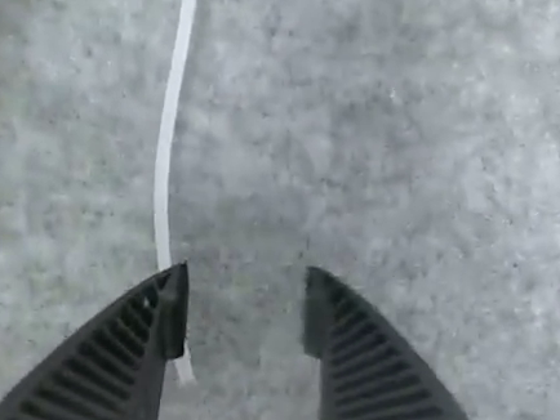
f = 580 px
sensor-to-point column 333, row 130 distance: 15.5 cm
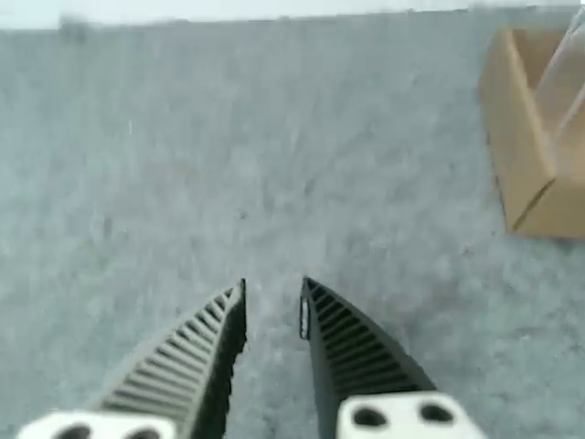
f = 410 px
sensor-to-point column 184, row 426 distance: 7.3 cm
